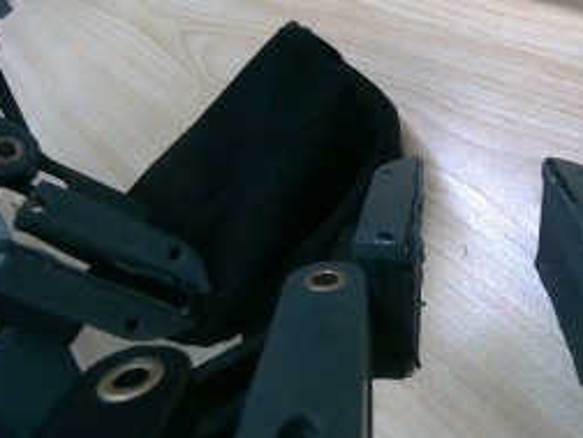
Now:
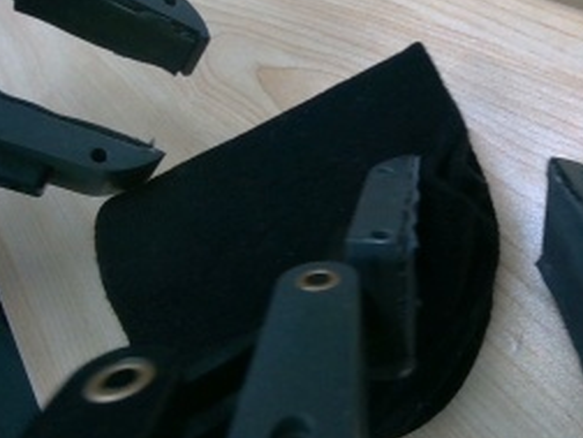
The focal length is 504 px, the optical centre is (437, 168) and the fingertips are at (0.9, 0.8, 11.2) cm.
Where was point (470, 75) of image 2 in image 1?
[425, 54]
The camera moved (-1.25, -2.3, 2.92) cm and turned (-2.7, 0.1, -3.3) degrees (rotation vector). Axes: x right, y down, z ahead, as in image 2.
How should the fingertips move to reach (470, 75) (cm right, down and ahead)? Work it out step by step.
Same point in image 1: (425, 54)
Lens distortion: small
With the camera's turn undone = (425, 54) rotated by (2.7, -0.1, 3.3) degrees = (431, 28)
Shift in y = 28 - 75 = -47 px
Pixels from centre = 28 - 168 = -140 px
Depth = (focal length · move down - pixels from centre · move ahead) / shift = (504 · (-2.3) - (-140) · 2.92) / (-47) = (-1159.2 - (-408.8)) / (-47) = -750.4 / (-47) = 16.0 cm
Right of the camera = (x - centre x) · depth / focal length = (470 - 437) · 16.0 / 504 = 1.0 cm
Down from the camera = (y - centre y) · depth / focal length = (75 - 168) · 16.0 / 504 = -3.0 cm
From the fingertips = (right, down, depth) - fingertips = (1.0, -3.0, 16.0) - (0.9, 0.8, 11.2) = (0.1, -3.8, 4.8) cm
Between the fingers? no
